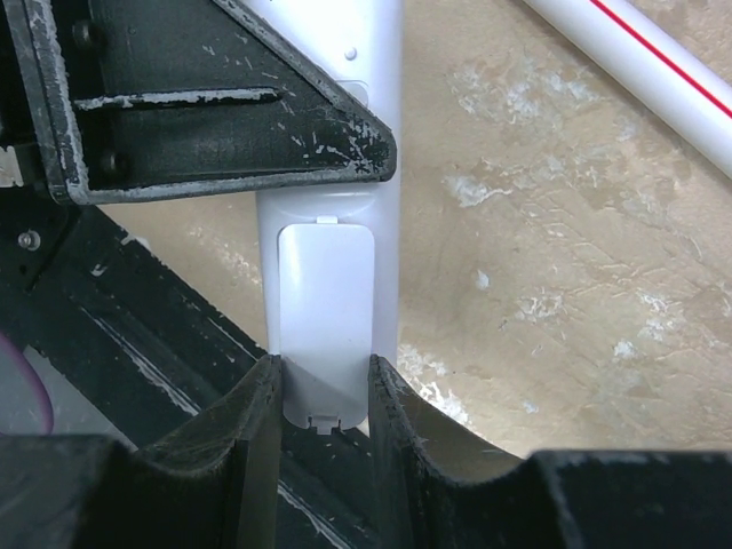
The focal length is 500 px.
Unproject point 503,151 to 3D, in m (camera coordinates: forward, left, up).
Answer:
(0.258, -0.070, 0.062)

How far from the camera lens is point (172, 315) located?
30.2cm

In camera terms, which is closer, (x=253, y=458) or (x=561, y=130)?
(x=253, y=458)

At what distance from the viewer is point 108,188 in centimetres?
11.9

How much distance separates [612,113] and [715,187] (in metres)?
0.06

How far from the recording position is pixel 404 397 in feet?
0.34

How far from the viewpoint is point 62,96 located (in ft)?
0.35

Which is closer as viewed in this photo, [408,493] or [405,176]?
[408,493]

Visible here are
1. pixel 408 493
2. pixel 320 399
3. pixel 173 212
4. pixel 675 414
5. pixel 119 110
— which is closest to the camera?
pixel 408 493

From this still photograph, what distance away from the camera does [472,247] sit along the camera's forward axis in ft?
0.87

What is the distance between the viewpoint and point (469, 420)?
270 mm

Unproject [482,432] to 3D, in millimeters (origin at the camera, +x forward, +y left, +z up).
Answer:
(269, -62, -85)

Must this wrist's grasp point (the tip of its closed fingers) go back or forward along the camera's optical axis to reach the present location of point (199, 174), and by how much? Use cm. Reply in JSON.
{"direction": "back", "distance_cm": 1.9}

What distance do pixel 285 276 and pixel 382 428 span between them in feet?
0.20

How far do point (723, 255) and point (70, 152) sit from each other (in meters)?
0.27

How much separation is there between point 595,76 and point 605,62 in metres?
0.01

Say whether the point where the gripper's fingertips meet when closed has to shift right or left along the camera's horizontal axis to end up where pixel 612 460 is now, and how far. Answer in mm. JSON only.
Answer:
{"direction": "right", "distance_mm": 28}

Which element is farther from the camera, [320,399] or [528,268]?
[528,268]

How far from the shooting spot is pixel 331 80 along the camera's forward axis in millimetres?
125

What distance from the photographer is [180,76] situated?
12.1cm

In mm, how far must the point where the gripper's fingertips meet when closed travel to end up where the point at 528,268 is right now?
150

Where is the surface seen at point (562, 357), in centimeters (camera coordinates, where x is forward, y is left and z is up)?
(25.9, -10.0, -4.3)

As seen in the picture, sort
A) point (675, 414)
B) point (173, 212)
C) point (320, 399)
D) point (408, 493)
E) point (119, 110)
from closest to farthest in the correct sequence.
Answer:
point (408, 493) < point (119, 110) < point (320, 399) < point (675, 414) < point (173, 212)

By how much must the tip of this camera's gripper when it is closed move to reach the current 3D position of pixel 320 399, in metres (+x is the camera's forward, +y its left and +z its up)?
(0.000, 0.002, -0.009)

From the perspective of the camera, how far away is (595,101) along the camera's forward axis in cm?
24.9

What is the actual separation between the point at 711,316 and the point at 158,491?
274 mm

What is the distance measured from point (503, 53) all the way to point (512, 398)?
0.581 feet
